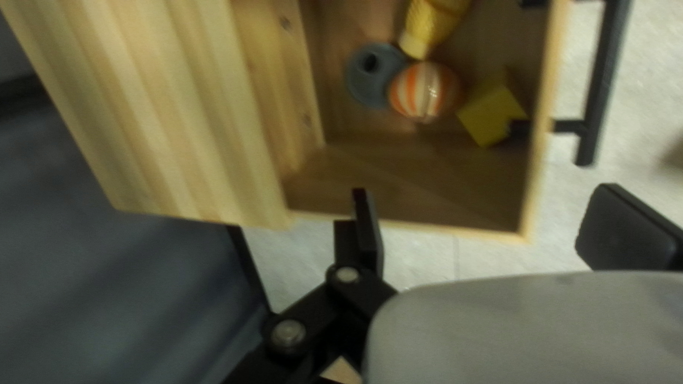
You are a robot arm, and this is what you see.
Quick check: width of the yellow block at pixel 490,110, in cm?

4.3 cm.

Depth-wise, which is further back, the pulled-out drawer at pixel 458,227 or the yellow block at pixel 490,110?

The yellow block.

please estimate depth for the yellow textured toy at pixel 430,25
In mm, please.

294 mm.

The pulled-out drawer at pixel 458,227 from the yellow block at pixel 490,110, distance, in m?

0.113 m.

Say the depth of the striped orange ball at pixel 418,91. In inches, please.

12.1 in.

